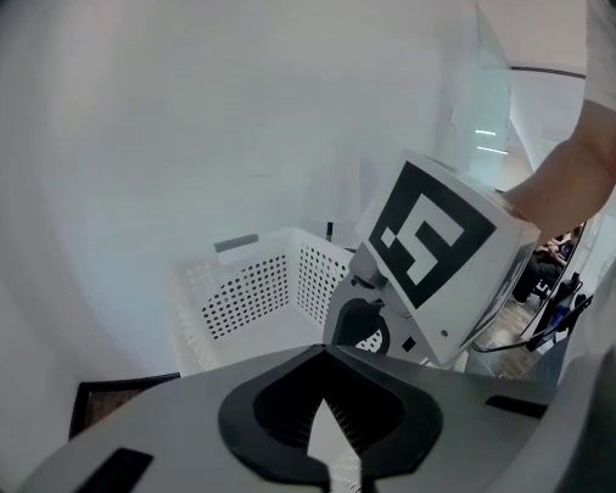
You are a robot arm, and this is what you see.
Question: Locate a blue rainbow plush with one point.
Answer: I don't see a blue rainbow plush.

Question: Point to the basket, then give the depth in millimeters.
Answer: x=241, y=296, 354 millimetres

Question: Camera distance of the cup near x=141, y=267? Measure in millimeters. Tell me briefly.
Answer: I can't spot any cup.

